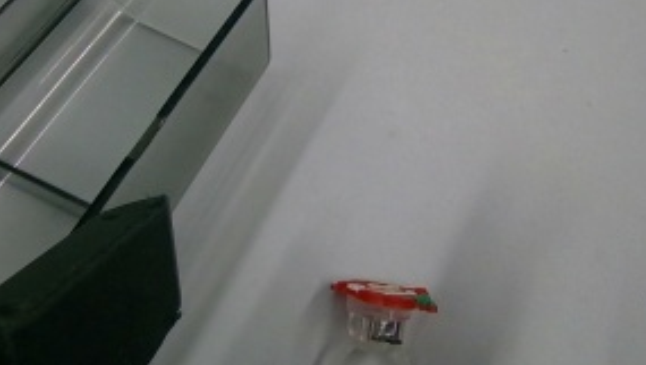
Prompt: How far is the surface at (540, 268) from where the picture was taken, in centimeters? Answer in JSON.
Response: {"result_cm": 13.9}

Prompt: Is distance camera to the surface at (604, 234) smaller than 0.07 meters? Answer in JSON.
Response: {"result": false}

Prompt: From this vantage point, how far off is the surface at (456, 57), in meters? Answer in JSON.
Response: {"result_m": 0.164}

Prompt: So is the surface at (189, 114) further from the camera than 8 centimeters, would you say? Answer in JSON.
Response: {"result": true}

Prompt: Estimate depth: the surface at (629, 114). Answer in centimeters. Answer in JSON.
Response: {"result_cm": 15.8}

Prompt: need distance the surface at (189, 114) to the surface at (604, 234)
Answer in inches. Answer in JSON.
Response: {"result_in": 4.9}

